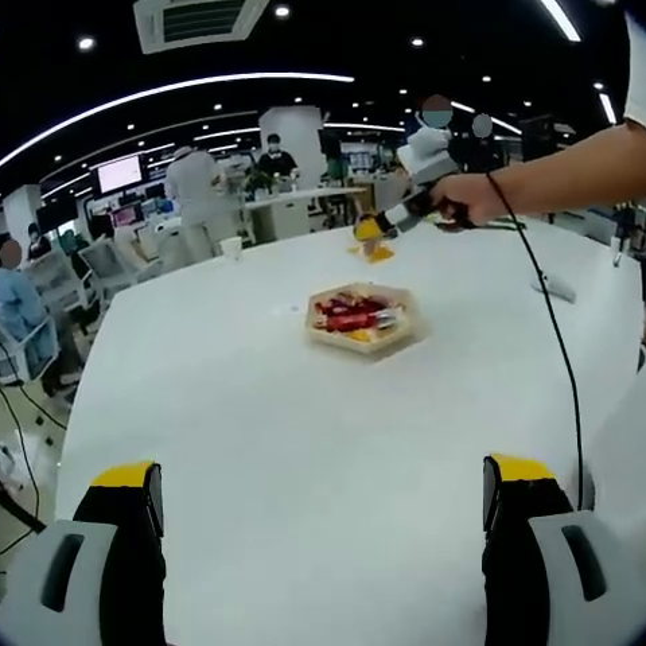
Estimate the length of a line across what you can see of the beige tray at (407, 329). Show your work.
Actual span: about 20.5 cm
Edge pixels: (307, 308), (419, 327)
Apparent span = sqrt((419 - 307)^2 + (327 - 308)^2) = 114 px
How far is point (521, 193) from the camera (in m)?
0.243
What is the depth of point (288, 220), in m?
2.787
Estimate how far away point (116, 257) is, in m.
1.694
